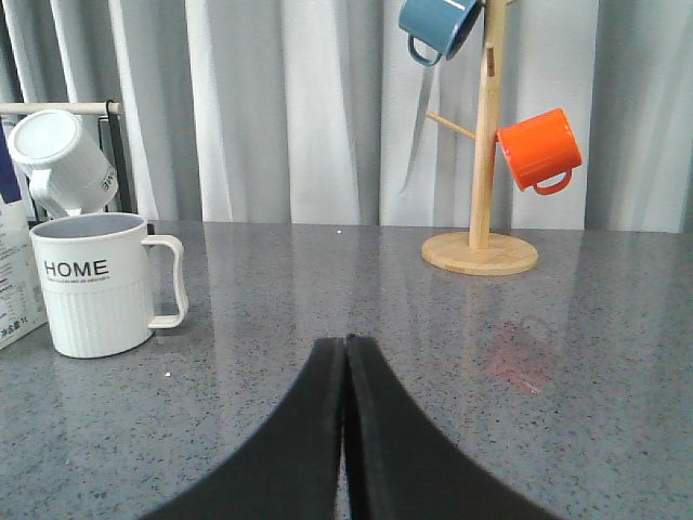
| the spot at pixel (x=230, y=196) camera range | 31.0 inches |
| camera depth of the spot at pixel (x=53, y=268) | 15.3 inches |
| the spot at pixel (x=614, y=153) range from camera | 28.1 inches |
